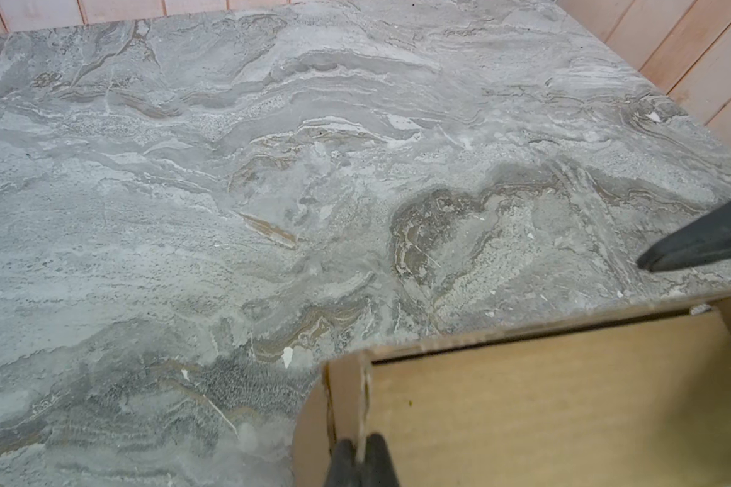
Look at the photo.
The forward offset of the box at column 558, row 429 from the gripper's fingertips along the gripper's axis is 22 millimeters.
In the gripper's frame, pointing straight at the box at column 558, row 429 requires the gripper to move down.
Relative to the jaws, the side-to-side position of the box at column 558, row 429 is 58 millimeters right.
